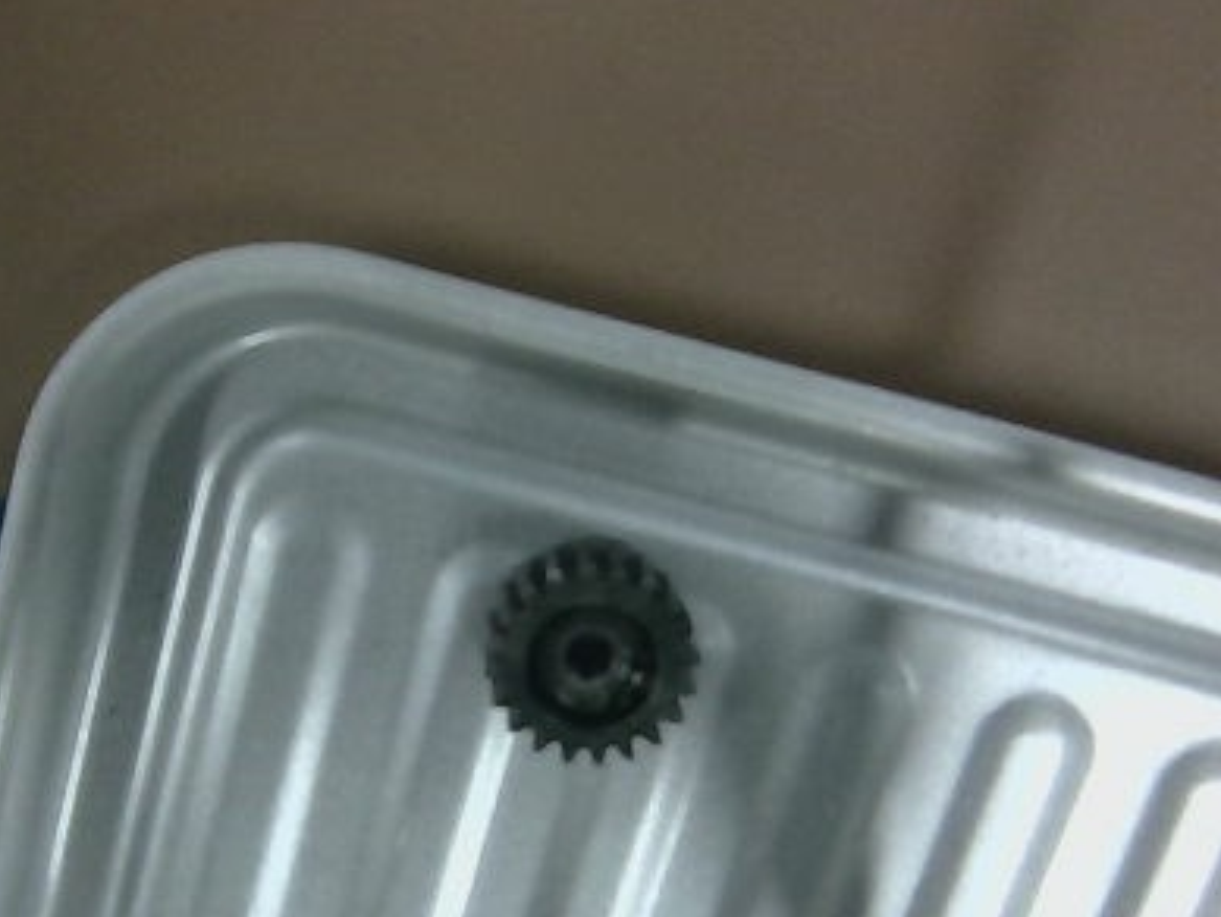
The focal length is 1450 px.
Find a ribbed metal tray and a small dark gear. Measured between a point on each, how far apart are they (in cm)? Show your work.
Ribbed metal tray: pixel (1031, 799), depth ≈ 15.3 cm
Small dark gear: pixel (591, 657), depth ≈ 14.6 cm
Offset in the image plane ≈ 4.9 cm
Depth offset = 15.3 − 14.6 = 0.7 cm
Distance = √(offset in the image plane² + depth offset²) = √(4.9² + 0.7²) = 4.9 cm
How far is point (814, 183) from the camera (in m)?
0.143
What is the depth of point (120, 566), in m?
0.153
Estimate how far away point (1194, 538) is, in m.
0.145
